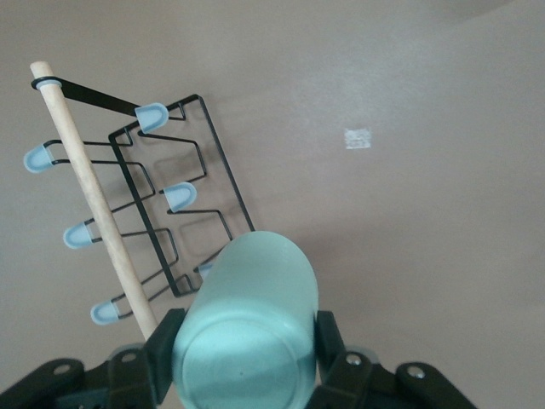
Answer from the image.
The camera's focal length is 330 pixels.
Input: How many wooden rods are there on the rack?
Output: There is one wooden rod.
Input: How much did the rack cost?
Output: Can't tell from the photo.
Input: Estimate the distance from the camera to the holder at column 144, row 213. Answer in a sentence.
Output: From the lens, the holder at column 144, row 213 is about 427 millimetres away.
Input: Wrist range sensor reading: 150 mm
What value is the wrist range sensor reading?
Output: The wrist range sensor reads 150 mm.
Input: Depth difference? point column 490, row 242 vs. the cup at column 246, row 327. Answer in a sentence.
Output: In this image, point column 490, row 242 is behind the cup at column 246, row 327 by roughly 256 millimetres.
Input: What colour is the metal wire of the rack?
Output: Black.
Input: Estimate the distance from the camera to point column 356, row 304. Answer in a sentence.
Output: The z-distance from the camera to point column 356, row 304 is 407 millimetres.
